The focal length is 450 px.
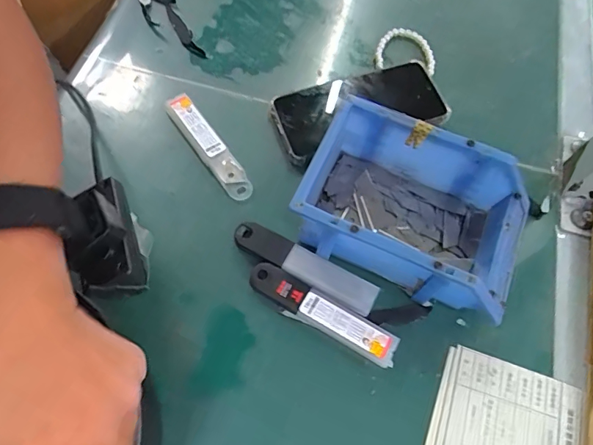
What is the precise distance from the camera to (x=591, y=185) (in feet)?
1.32

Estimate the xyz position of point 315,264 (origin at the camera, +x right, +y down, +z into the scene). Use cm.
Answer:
(1.6, 3.5, 37.8)

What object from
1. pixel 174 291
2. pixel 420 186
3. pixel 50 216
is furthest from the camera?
pixel 420 186

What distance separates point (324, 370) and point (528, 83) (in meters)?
0.43

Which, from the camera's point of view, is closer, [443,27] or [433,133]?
[433,133]

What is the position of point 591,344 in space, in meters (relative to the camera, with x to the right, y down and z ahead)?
(0.237, 0.098, 0.363)

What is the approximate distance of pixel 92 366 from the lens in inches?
7.96

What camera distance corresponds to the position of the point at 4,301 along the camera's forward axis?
0.19 m

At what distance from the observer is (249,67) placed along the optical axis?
0.48 m

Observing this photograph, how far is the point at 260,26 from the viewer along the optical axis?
1.664 ft

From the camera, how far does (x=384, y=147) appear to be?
0.40 metres

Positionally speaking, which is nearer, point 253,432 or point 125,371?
point 125,371

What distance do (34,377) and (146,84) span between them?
0.37m

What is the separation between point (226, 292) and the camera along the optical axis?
372mm

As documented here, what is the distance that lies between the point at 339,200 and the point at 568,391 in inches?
9.33

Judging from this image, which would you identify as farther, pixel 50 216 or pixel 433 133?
pixel 433 133

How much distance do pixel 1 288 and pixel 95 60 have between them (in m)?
0.38

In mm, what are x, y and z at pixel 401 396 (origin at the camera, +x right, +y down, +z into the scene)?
(81, 135, 348)

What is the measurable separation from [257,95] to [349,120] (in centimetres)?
11.4

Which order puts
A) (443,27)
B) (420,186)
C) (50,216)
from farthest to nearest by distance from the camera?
1. (443,27)
2. (420,186)
3. (50,216)

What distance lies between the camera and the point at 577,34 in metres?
0.51

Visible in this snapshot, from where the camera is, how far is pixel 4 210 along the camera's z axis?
21.1cm

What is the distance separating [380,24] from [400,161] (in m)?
0.18
